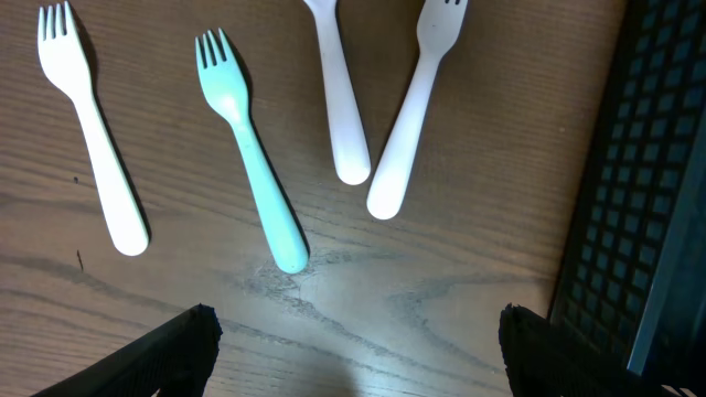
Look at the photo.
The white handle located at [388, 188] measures 0.017 m across.
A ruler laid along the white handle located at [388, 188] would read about 0.105 m.
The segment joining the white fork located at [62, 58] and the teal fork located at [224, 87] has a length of 0.099 m.
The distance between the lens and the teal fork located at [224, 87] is 0.213 m.
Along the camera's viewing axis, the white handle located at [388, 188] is 0.228 m out.
